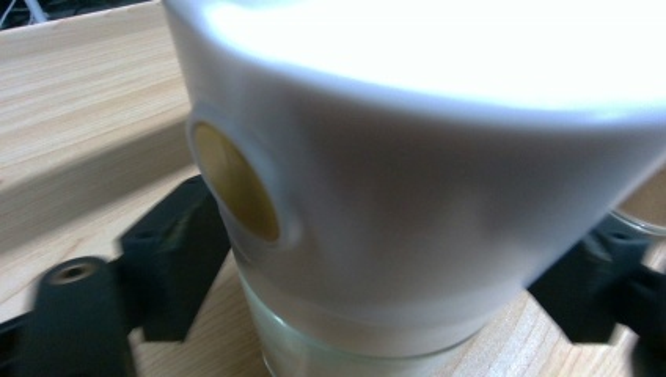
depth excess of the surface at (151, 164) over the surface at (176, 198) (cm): 9.4
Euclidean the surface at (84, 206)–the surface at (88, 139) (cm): 4.7
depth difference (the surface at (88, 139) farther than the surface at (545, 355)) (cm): 5.1
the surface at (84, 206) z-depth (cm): 15.7
